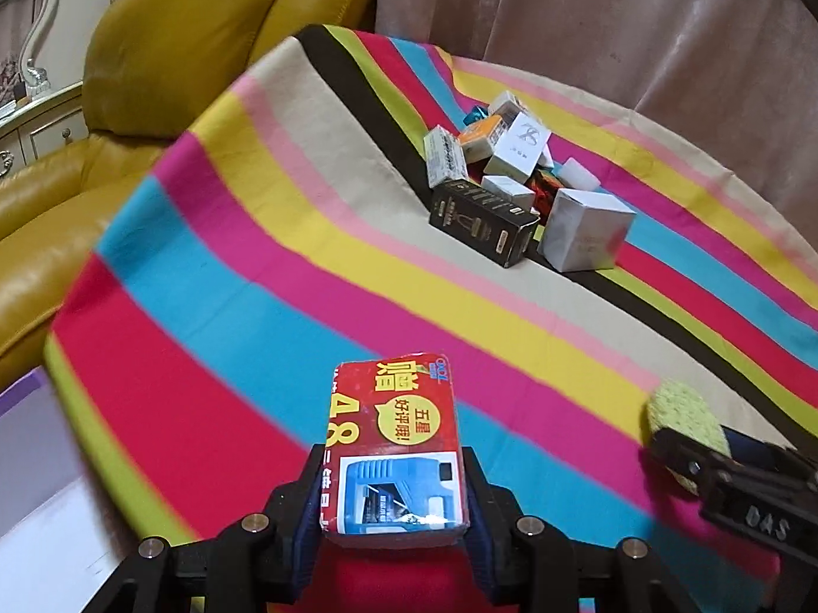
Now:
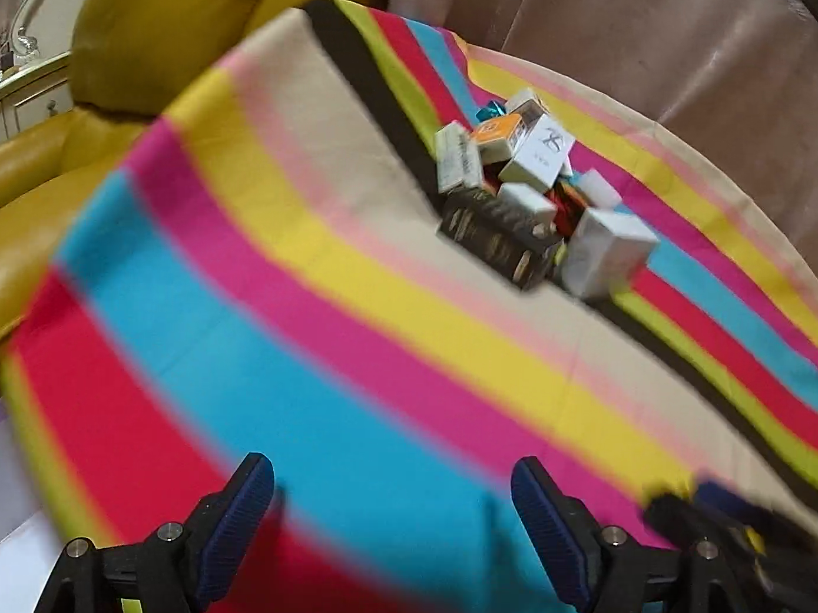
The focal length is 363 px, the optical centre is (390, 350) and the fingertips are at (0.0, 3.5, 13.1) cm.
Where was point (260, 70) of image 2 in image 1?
[266, 92]
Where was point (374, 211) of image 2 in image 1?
[371, 206]
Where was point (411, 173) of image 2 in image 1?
[402, 172]
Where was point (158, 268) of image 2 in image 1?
[184, 258]
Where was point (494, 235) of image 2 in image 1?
[476, 219]
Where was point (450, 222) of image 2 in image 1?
[438, 211]
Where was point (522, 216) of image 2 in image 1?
[501, 201]
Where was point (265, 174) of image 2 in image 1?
[275, 179]
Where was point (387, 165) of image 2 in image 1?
[381, 166]
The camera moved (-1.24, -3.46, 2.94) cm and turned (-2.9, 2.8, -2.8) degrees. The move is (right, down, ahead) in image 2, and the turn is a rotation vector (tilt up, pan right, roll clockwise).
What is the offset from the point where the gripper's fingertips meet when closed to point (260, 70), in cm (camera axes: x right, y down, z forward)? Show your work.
In image 1: (266, 92)
Lens distortion: too large to triangulate
Depth ≈ 18.9 cm
Right of the camera ≈ -9.2 cm
Down from the camera ≈ -19.9 cm
Offset = (right, down, depth) − fingertips = (-9.2, -19.9, 18.9) − (0.0, 3.5, 13.1) = (-9.2, -23.4, 5.8) cm
Between the fingers? no
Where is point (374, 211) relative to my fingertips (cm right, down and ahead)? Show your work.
In image 1: (371, 206)
Lens distortion: too large to triangulate
Depth ≈ 26.2 cm
Right of the camera ≈ -1.2 cm
Down from the camera ≈ -10.6 cm
Offset = (right, down, depth) − fingertips = (-1.2, -10.6, 26.2) − (0.0, 3.5, 13.1) = (-1.2, -14.1, 13.1) cm
Between the fingers? no
